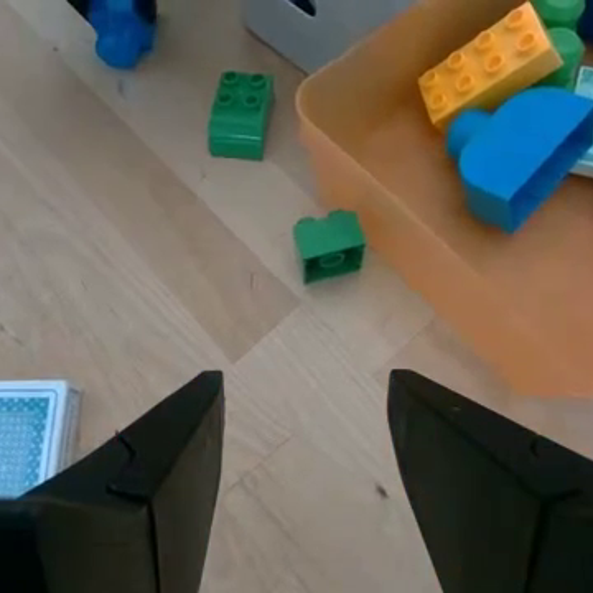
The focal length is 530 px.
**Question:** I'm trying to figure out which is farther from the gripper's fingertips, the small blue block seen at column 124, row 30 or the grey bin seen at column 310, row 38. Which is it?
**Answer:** small blue block

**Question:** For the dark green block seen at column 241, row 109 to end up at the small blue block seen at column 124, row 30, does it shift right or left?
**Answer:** left

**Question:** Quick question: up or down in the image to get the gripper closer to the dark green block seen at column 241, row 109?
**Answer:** up

